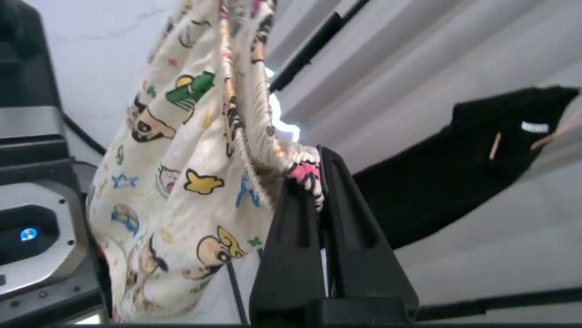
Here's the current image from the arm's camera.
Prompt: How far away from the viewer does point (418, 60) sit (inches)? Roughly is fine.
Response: The depth is 41 in.

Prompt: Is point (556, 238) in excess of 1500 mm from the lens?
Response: no

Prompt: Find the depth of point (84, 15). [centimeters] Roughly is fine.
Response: 112 cm or so.

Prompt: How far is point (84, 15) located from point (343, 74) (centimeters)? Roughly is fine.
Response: The distance is about 106 cm.

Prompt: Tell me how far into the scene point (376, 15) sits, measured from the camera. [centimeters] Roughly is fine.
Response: Its depth is about 114 cm.

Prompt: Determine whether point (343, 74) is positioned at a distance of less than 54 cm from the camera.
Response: no

